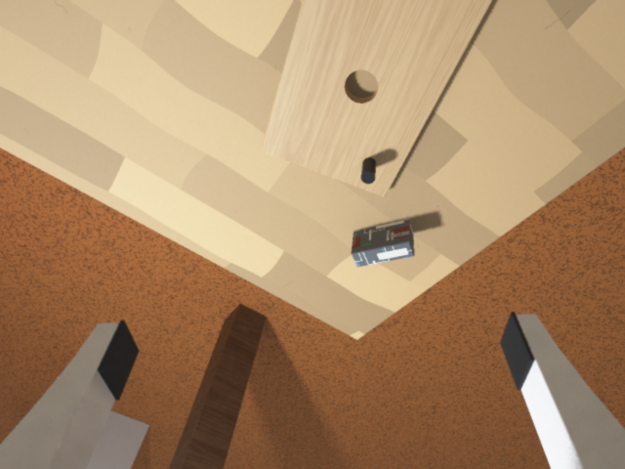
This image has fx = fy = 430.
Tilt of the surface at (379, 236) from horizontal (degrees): 90
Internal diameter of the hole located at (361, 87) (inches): 1
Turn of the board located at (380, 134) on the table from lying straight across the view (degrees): 72
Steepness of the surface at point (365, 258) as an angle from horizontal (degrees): 0
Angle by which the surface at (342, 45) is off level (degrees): 0
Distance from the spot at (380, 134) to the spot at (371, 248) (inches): 4
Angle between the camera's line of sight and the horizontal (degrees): 49
